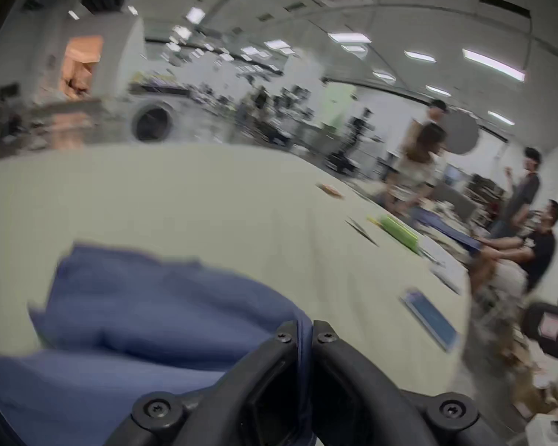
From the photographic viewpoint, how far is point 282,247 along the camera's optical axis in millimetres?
399

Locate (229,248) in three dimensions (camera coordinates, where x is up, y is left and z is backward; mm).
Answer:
(-44, 86, -353)

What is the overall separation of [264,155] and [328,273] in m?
0.79

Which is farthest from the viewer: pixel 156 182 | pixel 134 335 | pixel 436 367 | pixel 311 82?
pixel 311 82

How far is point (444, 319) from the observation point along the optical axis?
12.19 inches

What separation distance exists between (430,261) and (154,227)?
71.7cm

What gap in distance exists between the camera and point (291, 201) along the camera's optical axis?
600 millimetres

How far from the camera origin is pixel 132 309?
0.481 ft

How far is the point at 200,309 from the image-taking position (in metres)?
0.17

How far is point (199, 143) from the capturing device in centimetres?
90.2

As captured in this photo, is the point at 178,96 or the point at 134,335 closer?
the point at 134,335

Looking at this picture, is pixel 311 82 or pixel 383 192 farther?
pixel 311 82

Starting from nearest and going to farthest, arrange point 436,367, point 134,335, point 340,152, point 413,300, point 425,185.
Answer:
1. point 134,335
2. point 436,367
3. point 413,300
4. point 425,185
5. point 340,152

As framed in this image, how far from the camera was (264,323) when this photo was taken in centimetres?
17.5

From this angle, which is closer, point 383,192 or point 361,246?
point 361,246

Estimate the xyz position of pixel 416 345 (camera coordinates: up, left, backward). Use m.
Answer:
(-0.202, -0.221, -0.252)

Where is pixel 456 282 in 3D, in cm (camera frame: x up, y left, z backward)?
(-17.1, -50.5, -43.8)

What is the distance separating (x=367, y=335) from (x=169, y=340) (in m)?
0.26

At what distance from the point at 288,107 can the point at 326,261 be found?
504.0 centimetres

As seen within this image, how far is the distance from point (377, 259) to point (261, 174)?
482 millimetres

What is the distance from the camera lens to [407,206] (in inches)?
52.16

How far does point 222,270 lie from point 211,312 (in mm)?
135

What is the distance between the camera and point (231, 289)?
0.862 ft
